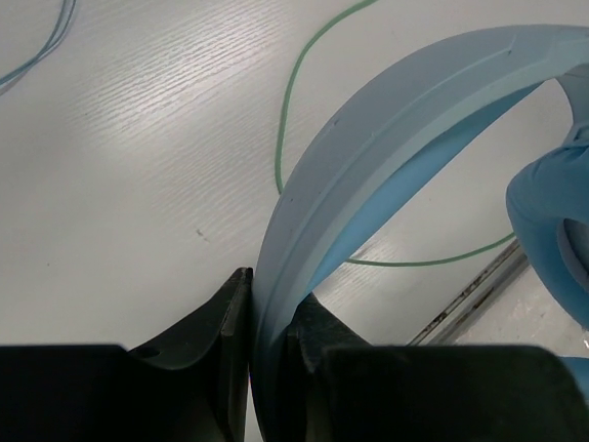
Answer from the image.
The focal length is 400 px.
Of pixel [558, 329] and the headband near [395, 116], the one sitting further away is pixel [558, 329].
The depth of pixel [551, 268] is 18.1 cm.
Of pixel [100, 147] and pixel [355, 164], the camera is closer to pixel [355, 164].
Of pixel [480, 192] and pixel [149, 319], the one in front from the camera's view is pixel [149, 319].
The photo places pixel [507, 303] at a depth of 40.7 cm.
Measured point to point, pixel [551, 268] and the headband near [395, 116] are 13.5 cm apart.
